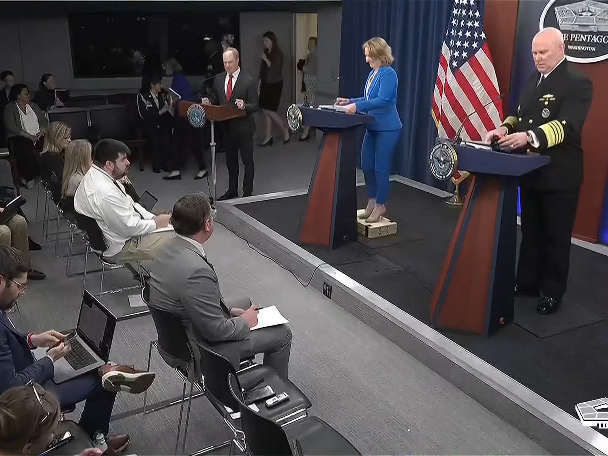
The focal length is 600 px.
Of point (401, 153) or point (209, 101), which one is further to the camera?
point (401, 153)

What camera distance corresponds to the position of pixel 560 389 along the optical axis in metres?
3.30

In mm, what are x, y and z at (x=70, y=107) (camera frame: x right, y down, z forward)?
(-3487, -1800, 8867)

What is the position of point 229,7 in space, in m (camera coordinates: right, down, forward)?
(-1.20, -3.54, 9.64)

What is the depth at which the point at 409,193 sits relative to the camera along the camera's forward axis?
22.6ft

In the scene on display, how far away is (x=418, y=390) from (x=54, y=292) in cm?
296

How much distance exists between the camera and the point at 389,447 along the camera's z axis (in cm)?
304

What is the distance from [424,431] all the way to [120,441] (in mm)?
1545

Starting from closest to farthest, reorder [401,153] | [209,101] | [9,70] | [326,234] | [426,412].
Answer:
[426,412] → [326,234] → [209,101] → [401,153] → [9,70]

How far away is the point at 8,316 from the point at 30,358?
2048 millimetres

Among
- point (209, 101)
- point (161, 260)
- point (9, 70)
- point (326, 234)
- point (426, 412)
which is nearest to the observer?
point (161, 260)

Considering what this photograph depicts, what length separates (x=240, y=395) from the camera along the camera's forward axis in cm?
230

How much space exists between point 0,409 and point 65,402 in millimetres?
855

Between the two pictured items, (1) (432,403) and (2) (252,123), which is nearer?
(1) (432,403)

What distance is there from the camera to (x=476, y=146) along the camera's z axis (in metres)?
3.63

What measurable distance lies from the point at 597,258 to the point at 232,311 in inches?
136

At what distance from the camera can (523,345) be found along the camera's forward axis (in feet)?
12.2

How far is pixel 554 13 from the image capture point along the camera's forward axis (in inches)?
218

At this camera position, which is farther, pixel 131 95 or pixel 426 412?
pixel 131 95

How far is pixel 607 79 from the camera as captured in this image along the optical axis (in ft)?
17.2

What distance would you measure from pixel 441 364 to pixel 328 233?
1842 mm

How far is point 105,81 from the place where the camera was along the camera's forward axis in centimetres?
994

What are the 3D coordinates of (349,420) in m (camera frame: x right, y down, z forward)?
(0.24, 1.03, 3.24)
